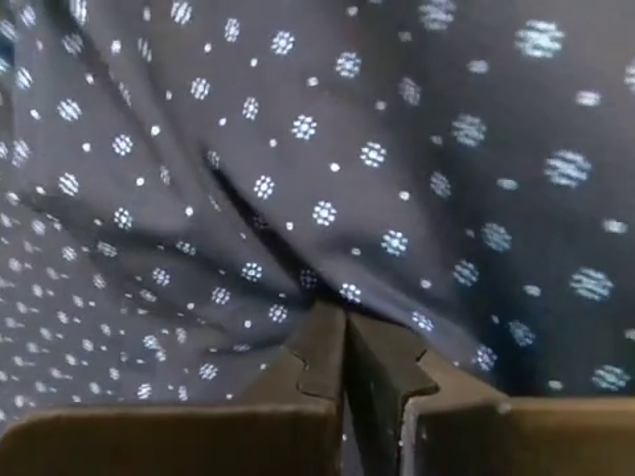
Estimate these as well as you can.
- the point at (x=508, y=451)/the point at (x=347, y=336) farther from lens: point at (x=347, y=336)
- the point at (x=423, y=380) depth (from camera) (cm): 6
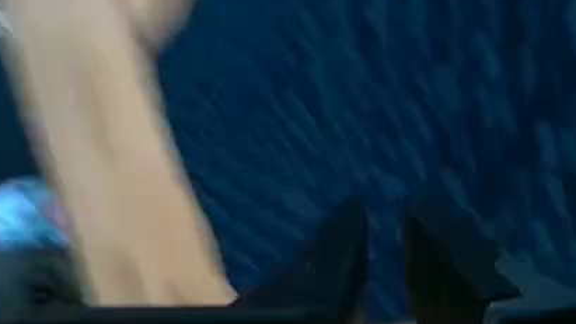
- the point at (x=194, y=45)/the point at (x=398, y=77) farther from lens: point at (x=194, y=45)
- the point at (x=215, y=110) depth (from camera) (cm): 31
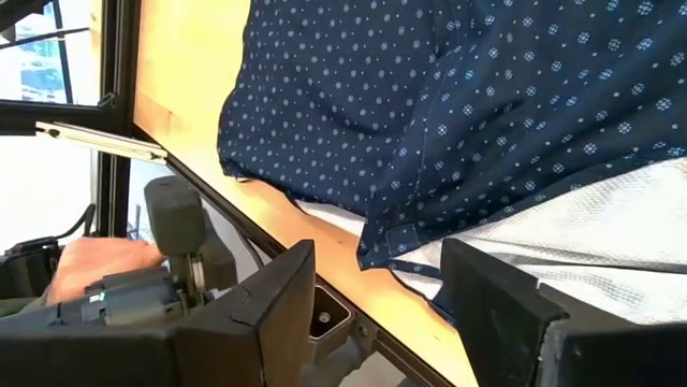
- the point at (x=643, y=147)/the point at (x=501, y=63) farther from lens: point at (x=501, y=63)
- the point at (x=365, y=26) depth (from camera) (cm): 24
